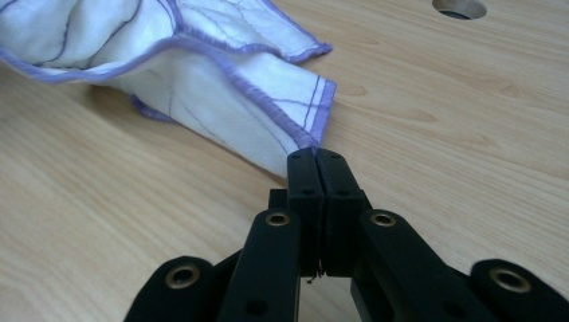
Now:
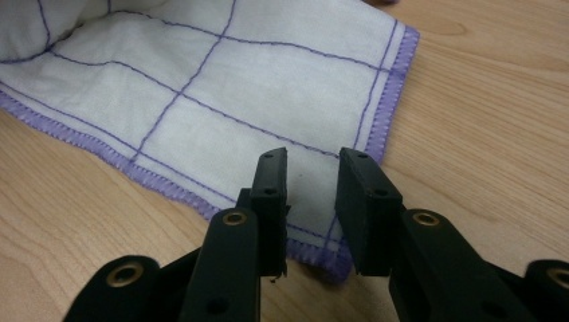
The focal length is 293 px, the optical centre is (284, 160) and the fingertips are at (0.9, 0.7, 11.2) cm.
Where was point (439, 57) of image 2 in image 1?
[345, 111]
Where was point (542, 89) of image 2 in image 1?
[413, 134]
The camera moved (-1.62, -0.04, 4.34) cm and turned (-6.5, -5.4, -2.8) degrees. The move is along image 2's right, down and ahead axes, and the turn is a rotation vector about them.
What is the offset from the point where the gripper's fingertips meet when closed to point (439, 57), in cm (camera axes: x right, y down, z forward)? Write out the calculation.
In image 1: (345, 111)
Lens distortion: small
Without the rotation = (345, 111) rotated by (6.5, 5.4, 2.8) degrees = (380, 78)
Shift in x = 380 - 439 = -59 px
Pixels from centre = 380 - 284 = 96 px
Depth = (focal length × move right - pixels from centre × move ahead) / shift = (293 × (-1.62) - 96 × 4.34) / (-59) = (-474.66 - 416.64) / (-59) = -891.3 / (-59) = 15.1 cm
Right of the camera = (x - centre x) × depth / focal length = (439 - 284) × 15.1 / 293 = 8.0 cm
Down from the camera = (y - centre y) × depth / focal length = (57 - 160) × 15.1 / 293 = -5.3 cm
Offset = (right, down, depth) - fingertips = (8.0, -5.3, 15.1) - (0.9, 0.7, 11.2) = (7.1, -6.0, 3.9) cm
Is that point where the fingertips would close? no
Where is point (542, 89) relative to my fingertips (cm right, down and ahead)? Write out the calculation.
In image 1: (413, 134)
Lens distortion: small
Without the rotation = (413, 134) rotated by (6.5, 5.4, 2.8) degrees = (452, 105)
Shift in x = 452 - 542 = -90 px
Pixels from centre = 452 - 284 = 168 px
Depth = (focal length × move right - pixels from centre × move ahead) / shift = (293 × (-1.62) - 168 × 4.34) / (-90) = (-474.66 - 729.12) / (-90) = -1203.78 / (-90) = 13.4 cm
Right of the camera ≈ 12.0 cm
Down from the camera ≈ -3.3 cm
Offset = (right, down, depth) - fingertips = (12.0, -3.3, 13.4) - (0.9, 0.7, 11.2) = (11.1, -4.0, 2.2) cm
Is that point where the fingertips would close? no
